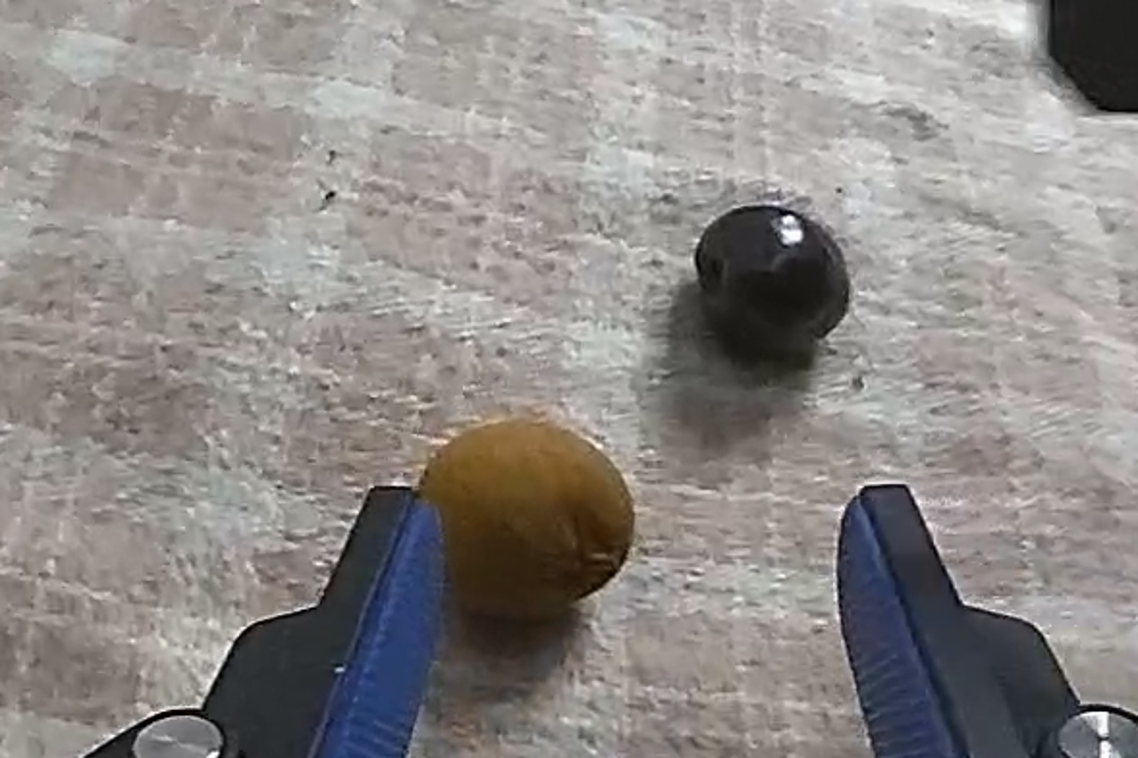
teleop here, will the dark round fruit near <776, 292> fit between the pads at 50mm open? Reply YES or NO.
YES

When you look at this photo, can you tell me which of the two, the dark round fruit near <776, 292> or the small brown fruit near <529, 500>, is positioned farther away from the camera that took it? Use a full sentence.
Measured from the camera, the farther of the dark round fruit near <776, 292> and the small brown fruit near <529, 500> is the dark round fruit.

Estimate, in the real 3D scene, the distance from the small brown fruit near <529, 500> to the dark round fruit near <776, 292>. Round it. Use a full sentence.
The distance separating the small brown fruit near <529, 500> and the dark round fruit near <776, 292> is roughly 6cm.

